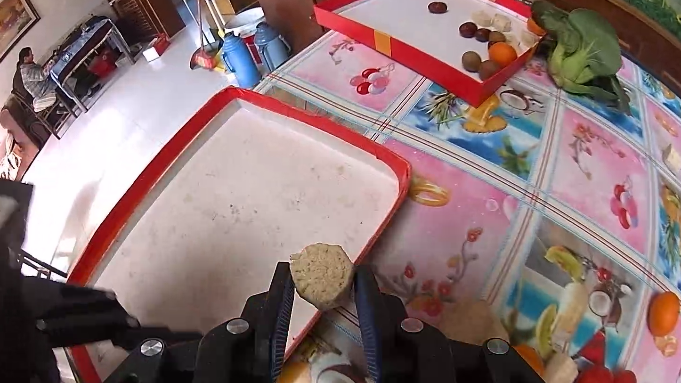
Operator: Is the orange @ (503, 53) on the right-hand or left-hand side of the beige chunk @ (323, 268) in this picture?
Robot: right
Operator: To get to the orange @ (503, 53), which way along the depth axis does the beige chunk move, closer to the camera or farther from it?
Robot: farther
Operator: Suppose the red-rimmed tray @ (257, 179) doesn't move. Would the beige chunk have to travel farther from the camera or closer to the camera to reach it?
Robot: farther
Operator: If the robot picked up the red-rimmed tray @ (257, 179), would it need to carry it left or right to reach the orange @ (503, 53)?
Robot: right
Operator: Is the beige chunk too wide for a parallel gripper with a 4 cm stroke? Return a boolean.
Robot: false
Operator: Starting at the orange @ (503, 53) in the picture, would you move down or up to reach the red-rimmed tray @ (257, 179)?
Robot: down
Operator: To land on the beige chunk, should the orange @ (503, 53) move up or down on screen?
Robot: down
